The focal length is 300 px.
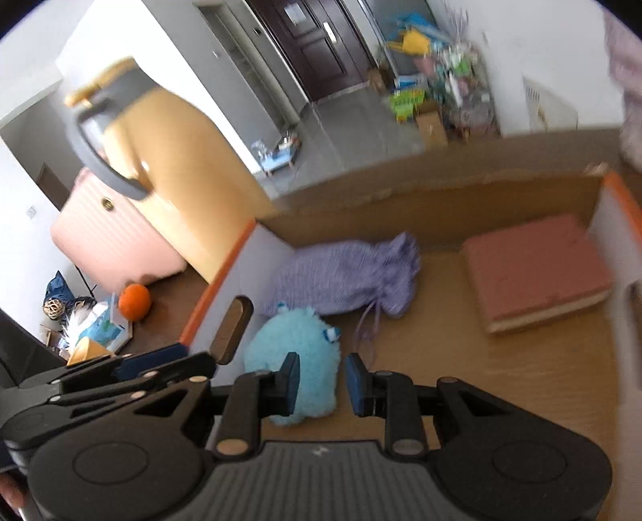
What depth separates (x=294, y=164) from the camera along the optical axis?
2695 mm

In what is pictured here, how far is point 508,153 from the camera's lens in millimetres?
287

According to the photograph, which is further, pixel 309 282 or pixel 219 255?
pixel 219 255

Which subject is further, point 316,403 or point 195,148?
point 195,148

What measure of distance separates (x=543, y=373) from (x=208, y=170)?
346 millimetres

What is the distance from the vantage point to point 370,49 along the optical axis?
3099 mm

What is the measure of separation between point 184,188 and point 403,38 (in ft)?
7.923

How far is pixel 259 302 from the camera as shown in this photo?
282 mm

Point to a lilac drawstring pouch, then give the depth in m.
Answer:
(345, 277), 0.229 m

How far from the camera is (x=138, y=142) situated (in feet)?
0.758

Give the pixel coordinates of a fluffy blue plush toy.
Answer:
(310, 354)

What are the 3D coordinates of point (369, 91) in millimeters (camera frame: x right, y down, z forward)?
(633, -2598, 3289)

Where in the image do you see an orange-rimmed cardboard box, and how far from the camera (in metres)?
(219,289), 0.257 metres

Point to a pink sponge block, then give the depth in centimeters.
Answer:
[538, 269], 15.9 centimeters

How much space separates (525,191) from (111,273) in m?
0.630

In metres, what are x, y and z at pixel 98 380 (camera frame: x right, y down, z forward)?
(-0.157, 0.065, 0.159)

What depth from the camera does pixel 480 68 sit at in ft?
3.859

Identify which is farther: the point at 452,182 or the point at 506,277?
the point at 452,182

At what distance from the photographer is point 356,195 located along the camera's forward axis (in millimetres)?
366

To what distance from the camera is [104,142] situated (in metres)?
0.212

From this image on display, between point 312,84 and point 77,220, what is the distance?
4.427 metres
